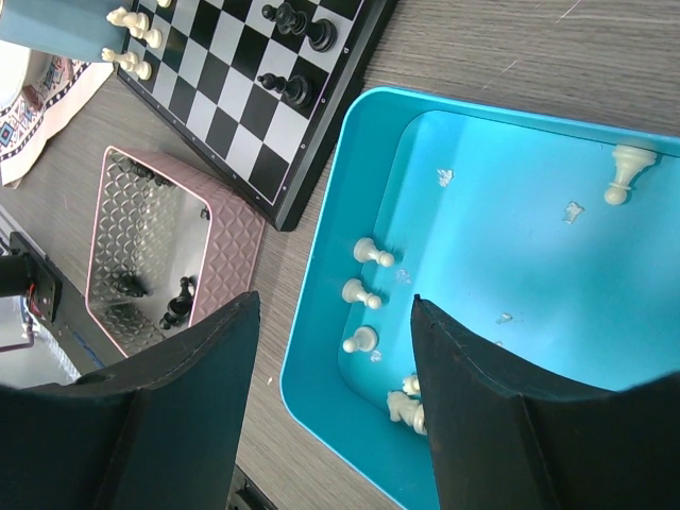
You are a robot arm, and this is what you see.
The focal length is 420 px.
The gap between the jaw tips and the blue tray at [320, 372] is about 13.0 cm.
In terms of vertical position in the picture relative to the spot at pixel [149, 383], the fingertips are further up.
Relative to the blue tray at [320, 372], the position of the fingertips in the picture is higher.
